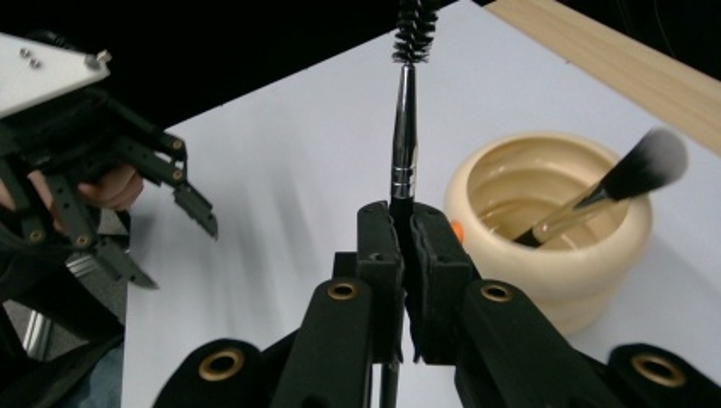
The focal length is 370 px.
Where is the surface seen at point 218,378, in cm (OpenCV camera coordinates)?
(-2.1, 2.6, 5.4)

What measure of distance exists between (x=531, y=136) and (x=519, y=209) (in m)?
0.058

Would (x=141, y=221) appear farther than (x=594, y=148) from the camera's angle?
Yes

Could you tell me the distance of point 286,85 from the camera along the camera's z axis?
1.623ft

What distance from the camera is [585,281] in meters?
0.173

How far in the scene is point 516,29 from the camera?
0.449 meters

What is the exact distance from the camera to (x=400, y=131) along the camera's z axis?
0.313 ft

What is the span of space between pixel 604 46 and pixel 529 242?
1.176 ft

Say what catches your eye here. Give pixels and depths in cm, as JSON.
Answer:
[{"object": "thin spoolie brush", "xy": [405, 128], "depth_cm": 9.5}]

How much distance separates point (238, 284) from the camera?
0.325 m

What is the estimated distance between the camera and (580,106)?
351mm

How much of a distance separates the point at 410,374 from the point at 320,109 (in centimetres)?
31.4

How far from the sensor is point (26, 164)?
0.716 feet

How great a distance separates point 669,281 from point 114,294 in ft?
4.821

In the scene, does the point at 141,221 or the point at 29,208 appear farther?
the point at 141,221

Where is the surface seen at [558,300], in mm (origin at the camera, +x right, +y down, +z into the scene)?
(100, 49, 186)

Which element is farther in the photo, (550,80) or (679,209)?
(550,80)

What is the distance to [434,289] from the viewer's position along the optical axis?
2.98 inches
